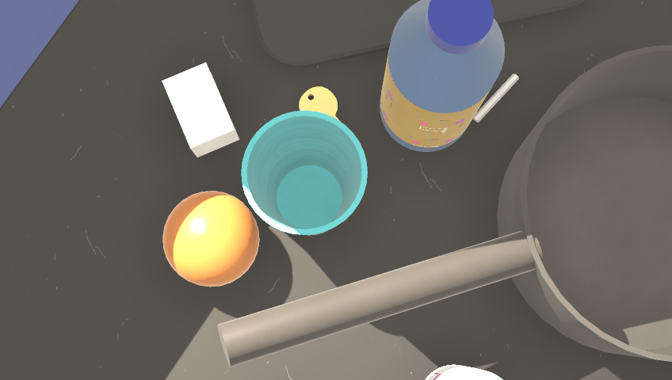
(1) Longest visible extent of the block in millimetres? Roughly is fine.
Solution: 51
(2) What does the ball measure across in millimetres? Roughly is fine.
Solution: 55
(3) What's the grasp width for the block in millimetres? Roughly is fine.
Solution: 29
